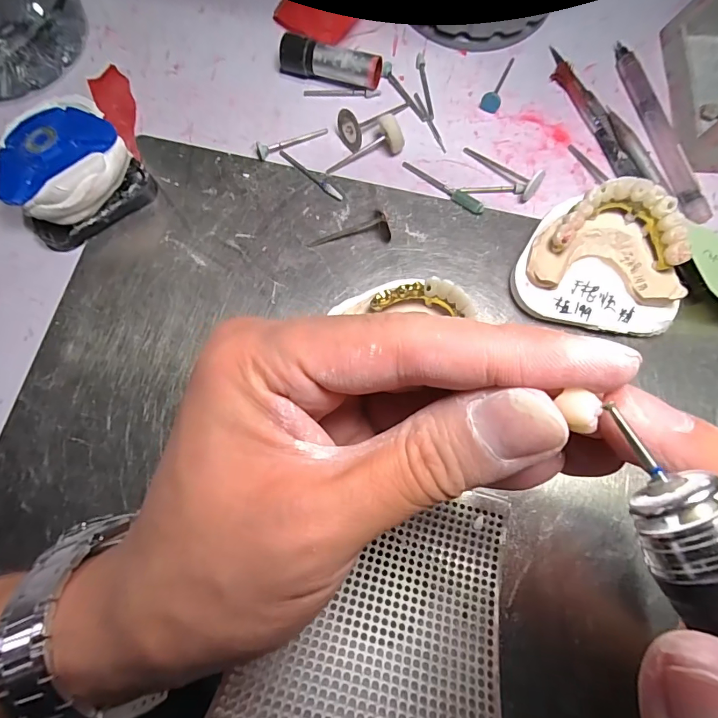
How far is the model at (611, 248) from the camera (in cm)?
20.4
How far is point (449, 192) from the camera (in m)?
0.230
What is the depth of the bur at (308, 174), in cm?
23.8
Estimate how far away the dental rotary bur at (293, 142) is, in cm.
24.3
